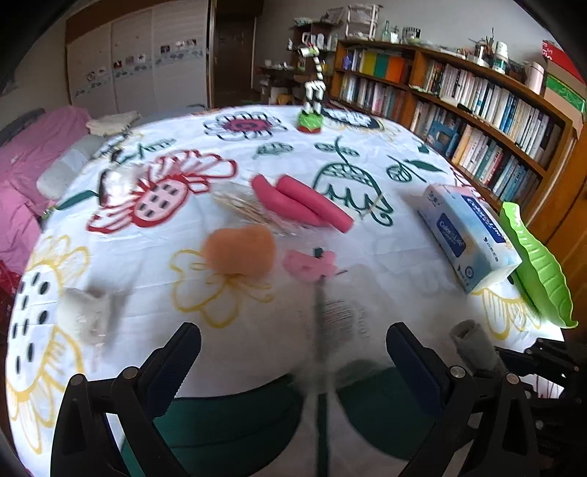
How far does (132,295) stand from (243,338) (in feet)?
0.33

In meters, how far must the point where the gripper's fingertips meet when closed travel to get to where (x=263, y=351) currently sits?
0.03

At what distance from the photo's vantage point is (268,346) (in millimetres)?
141

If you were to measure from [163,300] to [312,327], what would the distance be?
0.11 m

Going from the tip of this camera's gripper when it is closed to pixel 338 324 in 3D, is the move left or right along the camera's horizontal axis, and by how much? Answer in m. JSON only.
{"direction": "right", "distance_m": 0.031}

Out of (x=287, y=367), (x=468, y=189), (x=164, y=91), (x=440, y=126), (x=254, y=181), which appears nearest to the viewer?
(x=287, y=367)

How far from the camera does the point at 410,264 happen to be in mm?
196

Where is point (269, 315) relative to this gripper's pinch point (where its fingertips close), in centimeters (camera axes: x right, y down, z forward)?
(-1.8, 0.5, 2.4)

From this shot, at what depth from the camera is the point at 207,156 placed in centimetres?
27.6

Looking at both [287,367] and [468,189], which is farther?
[468,189]

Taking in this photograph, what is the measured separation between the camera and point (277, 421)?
11.1 centimetres

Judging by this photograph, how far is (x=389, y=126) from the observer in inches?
18.38

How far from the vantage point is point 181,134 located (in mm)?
329

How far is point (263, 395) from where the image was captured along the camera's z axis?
121mm

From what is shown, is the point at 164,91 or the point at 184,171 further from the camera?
the point at 164,91

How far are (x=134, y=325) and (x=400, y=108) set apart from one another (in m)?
1.44

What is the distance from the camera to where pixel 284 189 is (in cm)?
18.1

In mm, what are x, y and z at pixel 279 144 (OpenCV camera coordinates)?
(-24, -174, 313)

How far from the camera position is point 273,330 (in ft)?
0.49

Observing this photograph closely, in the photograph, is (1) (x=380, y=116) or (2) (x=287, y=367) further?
(1) (x=380, y=116)

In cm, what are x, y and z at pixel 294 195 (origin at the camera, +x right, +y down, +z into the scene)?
(0.0, -5.2, 18.0)

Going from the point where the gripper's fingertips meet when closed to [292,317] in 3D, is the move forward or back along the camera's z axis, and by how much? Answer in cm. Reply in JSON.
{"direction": "forward", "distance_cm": 2.5}

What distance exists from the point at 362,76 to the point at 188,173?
4.914 ft

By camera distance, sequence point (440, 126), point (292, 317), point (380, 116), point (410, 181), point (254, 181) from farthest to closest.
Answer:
point (380, 116) > point (440, 126) > point (410, 181) > point (254, 181) > point (292, 317)

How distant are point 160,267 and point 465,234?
0.926 feet

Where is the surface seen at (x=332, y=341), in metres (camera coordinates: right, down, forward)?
(0.026, 0.057, 0.148)

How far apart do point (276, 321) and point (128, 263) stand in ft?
0.47
